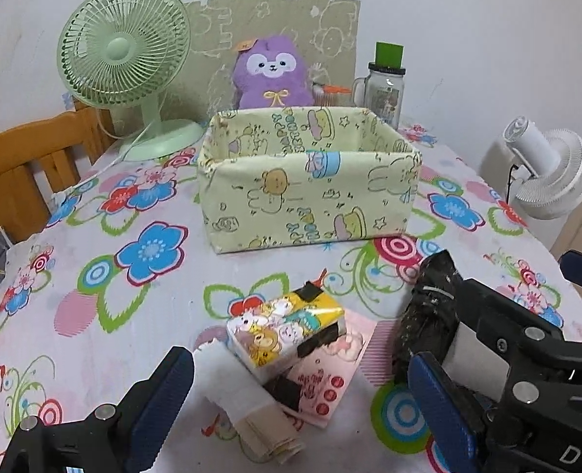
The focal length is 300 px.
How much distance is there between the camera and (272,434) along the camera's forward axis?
146mm

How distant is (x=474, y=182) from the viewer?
0.43 metres

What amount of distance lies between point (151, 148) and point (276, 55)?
0.29 meters

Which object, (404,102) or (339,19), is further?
(404,102)

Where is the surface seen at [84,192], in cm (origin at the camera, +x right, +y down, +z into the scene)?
(-34.1, -8.2, 41.1)

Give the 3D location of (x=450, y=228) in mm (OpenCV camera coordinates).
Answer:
(191, -14, 326)

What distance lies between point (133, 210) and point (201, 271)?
0.17 m

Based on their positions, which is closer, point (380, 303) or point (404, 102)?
point (380, 303)

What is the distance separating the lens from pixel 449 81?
614 mm

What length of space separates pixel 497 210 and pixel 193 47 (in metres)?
0.65

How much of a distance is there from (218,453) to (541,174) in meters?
0.88

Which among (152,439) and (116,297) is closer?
(152,439)

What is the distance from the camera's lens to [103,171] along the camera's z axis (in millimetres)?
468

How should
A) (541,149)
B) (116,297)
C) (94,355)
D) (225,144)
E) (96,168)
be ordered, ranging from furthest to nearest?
1. (541,149)
2. (96,168)
3. (225,144)
4. (116,297)
5. (94,355)

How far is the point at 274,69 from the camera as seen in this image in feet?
1.63

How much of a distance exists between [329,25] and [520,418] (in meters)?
0.69

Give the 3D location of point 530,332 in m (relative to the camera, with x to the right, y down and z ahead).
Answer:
(0.073, 0.027, 0.066)

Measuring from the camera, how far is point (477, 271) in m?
0.27

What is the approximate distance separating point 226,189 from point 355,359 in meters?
0.16

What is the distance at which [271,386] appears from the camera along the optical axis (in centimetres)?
18.3

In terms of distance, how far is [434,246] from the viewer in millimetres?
300

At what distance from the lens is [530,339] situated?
2.47 inches

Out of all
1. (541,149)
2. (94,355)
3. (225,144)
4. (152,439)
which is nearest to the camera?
(152,439)
